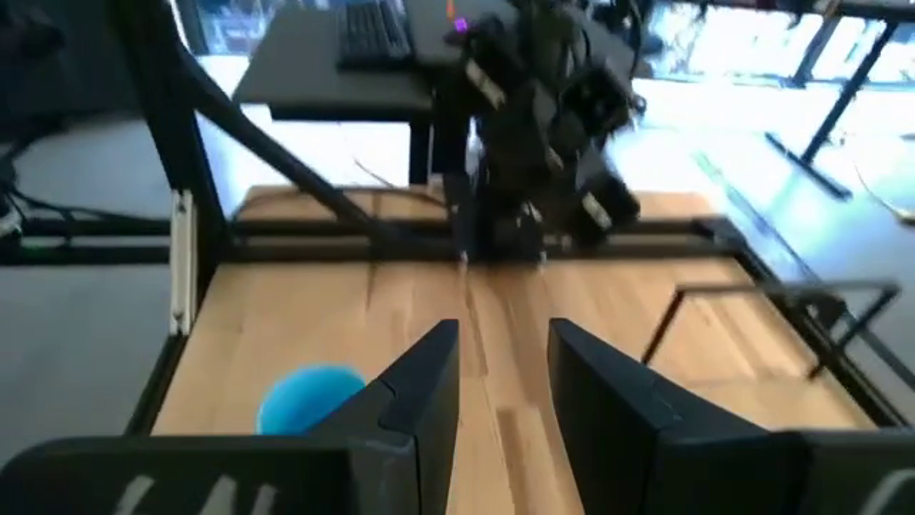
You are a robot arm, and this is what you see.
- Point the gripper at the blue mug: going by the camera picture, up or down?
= down
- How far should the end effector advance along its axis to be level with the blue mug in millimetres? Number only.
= 221
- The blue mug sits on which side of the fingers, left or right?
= left
